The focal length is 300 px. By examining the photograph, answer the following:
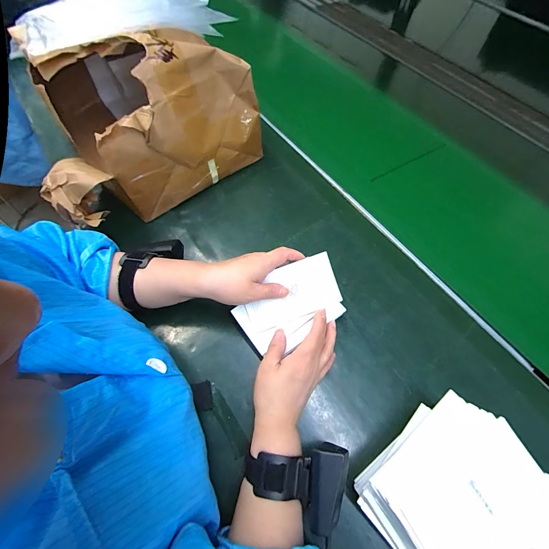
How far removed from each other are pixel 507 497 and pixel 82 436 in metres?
0.324

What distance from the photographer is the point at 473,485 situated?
0.791 ft

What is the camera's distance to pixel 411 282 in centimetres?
42.1

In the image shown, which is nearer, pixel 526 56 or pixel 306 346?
pixel 306 346

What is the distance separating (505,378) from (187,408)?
37.0 centimetres

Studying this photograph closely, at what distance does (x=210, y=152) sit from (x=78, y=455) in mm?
412

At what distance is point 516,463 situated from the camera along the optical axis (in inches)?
9.80

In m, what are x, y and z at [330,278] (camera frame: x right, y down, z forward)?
(0.072, 0.005, 0.380)

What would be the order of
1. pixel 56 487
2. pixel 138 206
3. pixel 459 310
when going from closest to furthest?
pixel 56 487
pixel 459 310
pixel 138 206

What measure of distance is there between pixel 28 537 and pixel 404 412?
34.4 cm

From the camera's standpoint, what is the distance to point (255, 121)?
1.579 ft

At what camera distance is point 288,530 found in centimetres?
26.0

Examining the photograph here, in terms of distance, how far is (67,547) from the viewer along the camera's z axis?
0.138 metres

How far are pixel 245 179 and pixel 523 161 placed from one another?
0.568 metres

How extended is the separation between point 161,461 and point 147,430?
2.6cm

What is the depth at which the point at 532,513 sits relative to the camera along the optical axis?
0.245 meters

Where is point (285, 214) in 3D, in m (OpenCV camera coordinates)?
(0.018, -0.098, 0.486)

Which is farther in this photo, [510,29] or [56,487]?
[510,29]

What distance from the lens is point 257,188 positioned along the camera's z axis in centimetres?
51.2

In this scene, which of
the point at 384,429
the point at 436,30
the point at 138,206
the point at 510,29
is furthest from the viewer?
the point at 436,30

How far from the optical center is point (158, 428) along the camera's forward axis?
0.792ft

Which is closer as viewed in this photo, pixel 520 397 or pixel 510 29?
pixel 520 397

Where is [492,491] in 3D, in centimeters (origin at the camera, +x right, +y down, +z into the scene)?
(17.7, 17.6, 24.1)
